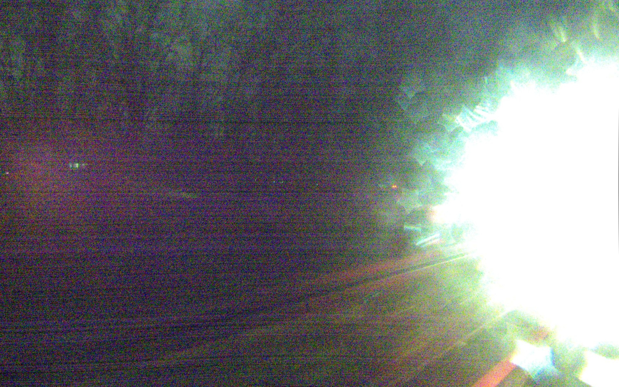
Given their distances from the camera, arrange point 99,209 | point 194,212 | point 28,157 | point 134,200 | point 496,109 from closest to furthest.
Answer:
point 28,157 → point 99,209 → point 134,200 → point 194,212 → point 496,109

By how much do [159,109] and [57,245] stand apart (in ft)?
6.06

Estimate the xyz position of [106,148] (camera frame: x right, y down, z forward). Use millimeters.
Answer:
(-2510, -500, 4035)

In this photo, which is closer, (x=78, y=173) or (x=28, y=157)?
(x=28, y=157)

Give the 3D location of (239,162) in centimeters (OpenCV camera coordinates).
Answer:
(-100, -40, 485)

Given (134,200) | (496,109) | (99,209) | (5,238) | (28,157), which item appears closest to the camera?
(5,238)

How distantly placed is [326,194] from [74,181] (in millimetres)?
4141

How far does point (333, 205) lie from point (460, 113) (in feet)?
105

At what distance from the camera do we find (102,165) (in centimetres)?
374

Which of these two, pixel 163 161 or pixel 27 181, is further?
pixel 163 161

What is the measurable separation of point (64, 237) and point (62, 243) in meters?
0.07

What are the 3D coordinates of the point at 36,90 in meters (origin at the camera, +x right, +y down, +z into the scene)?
(-3.10, -1.11, 3.69)

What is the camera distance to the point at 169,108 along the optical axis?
14.1ft

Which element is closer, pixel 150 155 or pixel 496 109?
pixel 150 155

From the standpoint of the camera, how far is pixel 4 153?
316 centimetres

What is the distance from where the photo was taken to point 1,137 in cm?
340

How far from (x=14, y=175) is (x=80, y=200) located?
2.93ft

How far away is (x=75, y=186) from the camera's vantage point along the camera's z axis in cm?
343

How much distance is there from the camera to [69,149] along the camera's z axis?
3.48 meters

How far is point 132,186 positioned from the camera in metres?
3.89

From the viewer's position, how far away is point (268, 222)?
5.23m

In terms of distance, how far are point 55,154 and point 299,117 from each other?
3324mm

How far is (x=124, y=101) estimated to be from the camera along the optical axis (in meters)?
4.19
